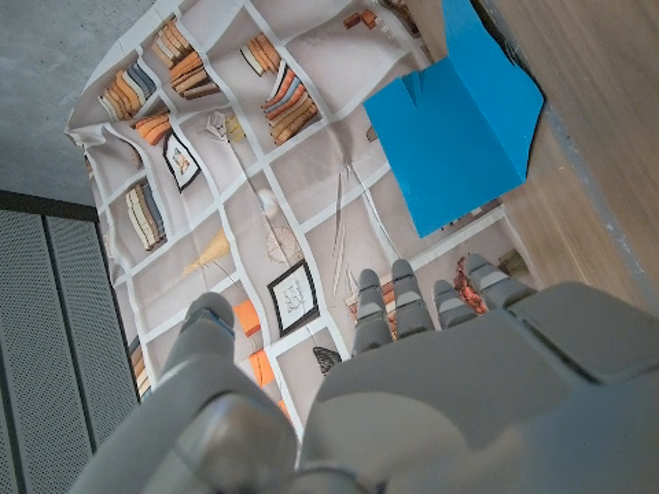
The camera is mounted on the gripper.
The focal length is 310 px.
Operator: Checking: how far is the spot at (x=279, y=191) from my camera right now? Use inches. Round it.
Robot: Around 25 inches.
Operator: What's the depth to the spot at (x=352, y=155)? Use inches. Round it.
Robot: Around 23 inches.
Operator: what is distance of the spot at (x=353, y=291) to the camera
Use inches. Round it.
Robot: Around 21 inches.
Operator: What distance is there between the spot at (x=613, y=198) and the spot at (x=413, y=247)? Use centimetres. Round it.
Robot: Around 33 centimetres.
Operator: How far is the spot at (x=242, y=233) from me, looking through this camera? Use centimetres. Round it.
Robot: Around 65 centimetres.
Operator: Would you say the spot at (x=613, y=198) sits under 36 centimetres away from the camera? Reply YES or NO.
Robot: YES.
